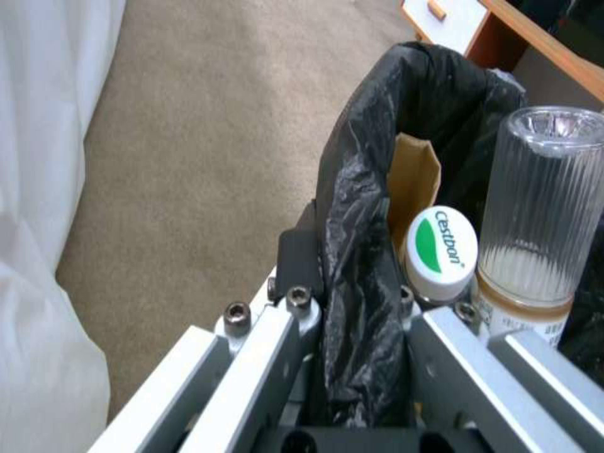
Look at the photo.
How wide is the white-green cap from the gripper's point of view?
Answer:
To grasp the white-green cap, the gripper must open about 28 millimeters.
